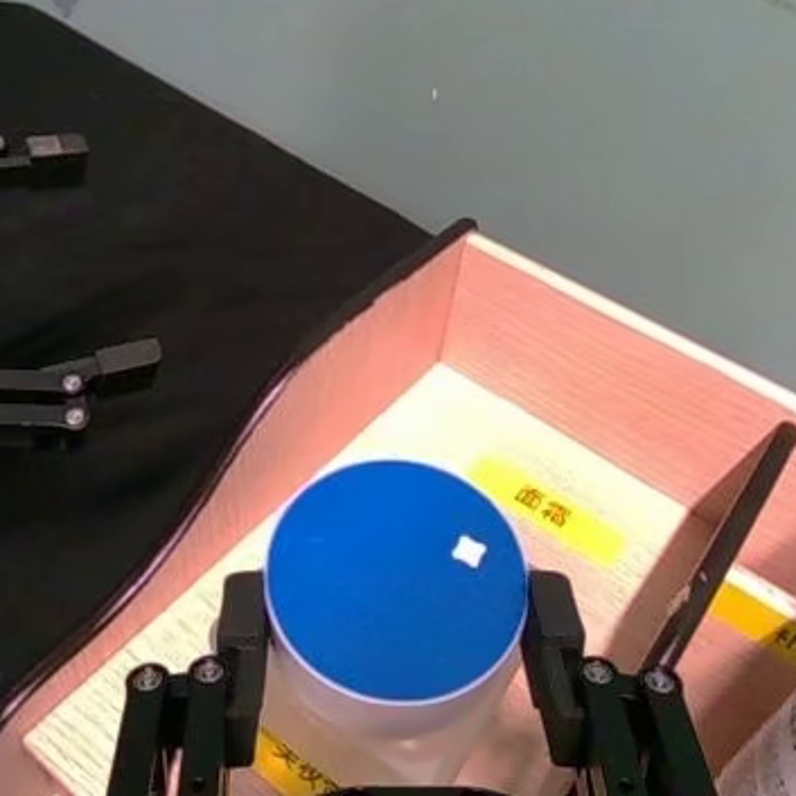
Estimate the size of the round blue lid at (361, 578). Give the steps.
True size ≈ 4.5 cm
Endpoints: (264, 572), (525, 589)
Size in the image = √((525 − 264)² + (589 − 572)²) = 262 px
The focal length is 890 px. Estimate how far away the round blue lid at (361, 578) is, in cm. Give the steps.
Distance = focal length × true size / size in the image = 890 × 4.5 / 262 = 15.3 cm
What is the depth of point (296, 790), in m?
0.199
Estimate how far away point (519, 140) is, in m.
0.450
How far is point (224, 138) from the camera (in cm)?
57.0
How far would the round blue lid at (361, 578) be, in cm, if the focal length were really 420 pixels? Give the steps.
Distance = focal length × true size / size in the image = 420 × 4.5 / 262 = 7.2 cm
